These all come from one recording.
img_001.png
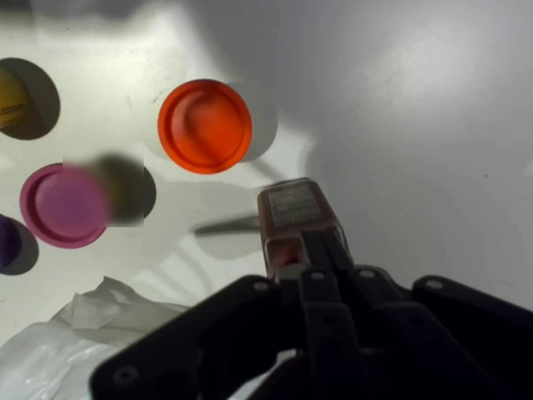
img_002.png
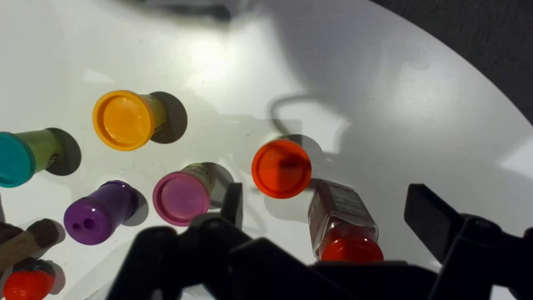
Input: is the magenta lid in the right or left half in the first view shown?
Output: Left.
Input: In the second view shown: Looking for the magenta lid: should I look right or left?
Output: Left.
